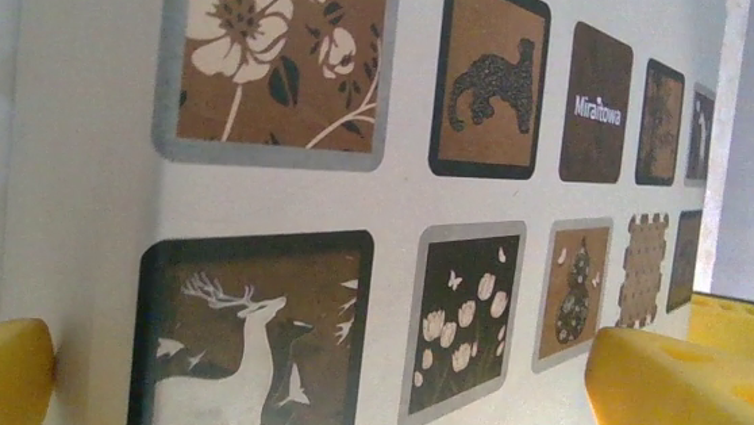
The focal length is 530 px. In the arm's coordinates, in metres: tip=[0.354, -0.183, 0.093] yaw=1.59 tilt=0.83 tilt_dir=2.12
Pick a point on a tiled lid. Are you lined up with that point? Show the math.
Tiled lid: at (300, 31)
Where the gripper would land if lowered straight down: (322, 351)
Error right in the picture: about -0.012 m
Error up in the picture: about 0.053 m
Picture right, in the arm's axes = (cos(yaw), sin(yaw)) = (cos(1.59), sin(1.59)) = (-0.019, 1.000)
Picture up, in the arm's axes = (-sin(yaw), cos(yaw)) = (-1.000, -0.019)
Move = error right * picture right + error up * picture up = -0.012 * (-0.019, 1.000) + 0.053 * (-1.000, -0.019) = (-0.053, -0.013) m
Goal = tip + move = (0.354, -0.183) + (-0.053, -0.013) = (0.301, -0.196) m
Distance to move = sqrt((-0.053)^2 + (-0.013)^2) = 0.055 m
Lined up (within 0.02 m)? 0.055 >= 0.02, so no
